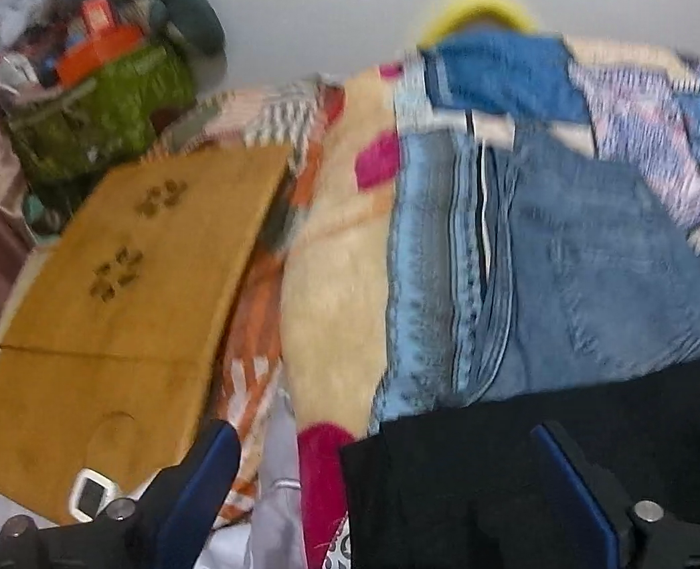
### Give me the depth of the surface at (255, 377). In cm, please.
34.6 cm

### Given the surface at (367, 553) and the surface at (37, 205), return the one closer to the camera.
the surface at (367, 553)

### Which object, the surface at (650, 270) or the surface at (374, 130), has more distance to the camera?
the surface at (374, 130)

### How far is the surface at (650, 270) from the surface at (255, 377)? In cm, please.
35.8 cm

